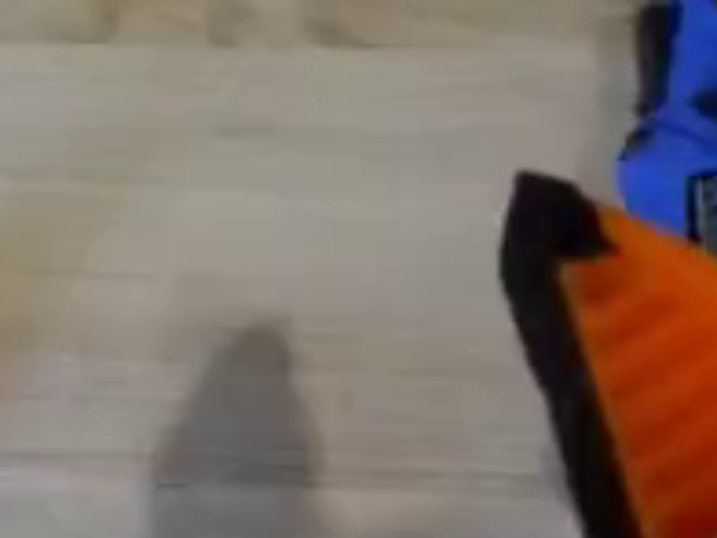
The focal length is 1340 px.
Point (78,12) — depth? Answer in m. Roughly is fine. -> Approximately 0.43 meters.
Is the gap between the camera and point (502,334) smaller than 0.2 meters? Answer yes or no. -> No.
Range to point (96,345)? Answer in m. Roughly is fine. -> Approximately 0.41 meters.
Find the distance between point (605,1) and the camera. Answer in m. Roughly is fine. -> Approximately 0.43 meters.
